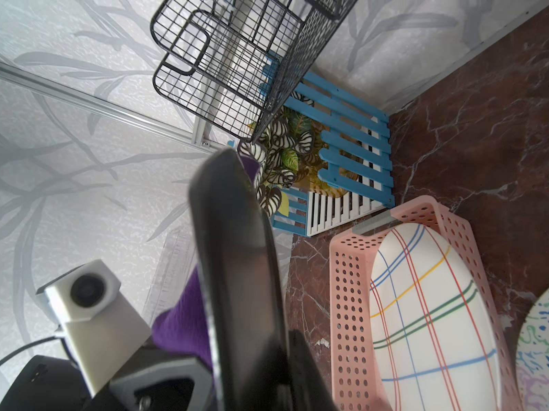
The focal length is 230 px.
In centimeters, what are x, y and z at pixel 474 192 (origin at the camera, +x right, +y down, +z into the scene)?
(27.6, -1.6, 32.6)

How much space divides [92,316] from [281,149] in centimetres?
32.5

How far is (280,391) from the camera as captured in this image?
0.069 meters

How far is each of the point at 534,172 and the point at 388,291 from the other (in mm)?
228

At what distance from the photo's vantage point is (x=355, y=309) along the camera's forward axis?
0.421 meters

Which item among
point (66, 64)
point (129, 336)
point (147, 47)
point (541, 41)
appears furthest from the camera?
point (66, 64)

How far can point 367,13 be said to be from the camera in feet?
1.243

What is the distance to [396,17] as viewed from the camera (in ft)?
1.242

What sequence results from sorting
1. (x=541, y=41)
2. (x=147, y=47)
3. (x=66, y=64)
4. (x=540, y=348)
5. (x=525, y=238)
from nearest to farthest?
1. (x=540, y=348)
2. (x=525, y=238)
3. (x=541, y=41)
4. (x=147, y=47)
5. (x=66, y=64)

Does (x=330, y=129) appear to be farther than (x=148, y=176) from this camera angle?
No

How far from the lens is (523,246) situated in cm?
26.8

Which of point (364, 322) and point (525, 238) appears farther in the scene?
point (364, 322)

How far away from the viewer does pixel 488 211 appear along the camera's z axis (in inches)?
12.05

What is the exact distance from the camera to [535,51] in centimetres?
30.4

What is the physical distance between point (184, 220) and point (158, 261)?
0.135m

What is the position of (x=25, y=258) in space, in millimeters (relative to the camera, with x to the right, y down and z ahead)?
(-631, 125, 569)

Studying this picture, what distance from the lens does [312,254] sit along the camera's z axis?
65.6 cm

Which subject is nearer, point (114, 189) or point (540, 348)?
point (540, 348)

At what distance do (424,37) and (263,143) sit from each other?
31.8cm

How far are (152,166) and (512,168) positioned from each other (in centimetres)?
81.2

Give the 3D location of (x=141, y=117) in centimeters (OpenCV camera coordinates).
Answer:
(-41.4, -25.4, 71.2)

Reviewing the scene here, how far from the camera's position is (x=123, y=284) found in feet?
2.092

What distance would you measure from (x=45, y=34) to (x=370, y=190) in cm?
76.0
